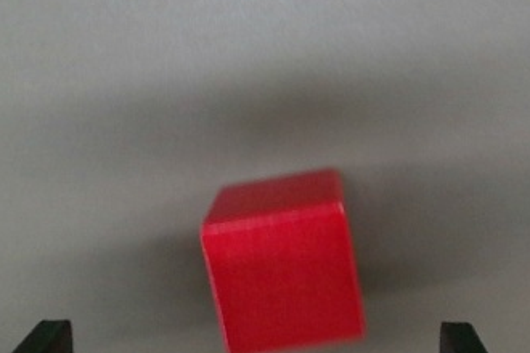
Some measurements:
Question: Quick check: width of the small deep red matte cube?
(1) 1.1 in
(2) 5.1 in
(3) 3.1 in
(4) 1.9 in
Answer: (4)

Question: Camera-to-small deep red matte cube range?
(1) 8.1 in
(2) 13.7 in
(3) 23.2 in
(4) 39.4 in
Answer: (1)

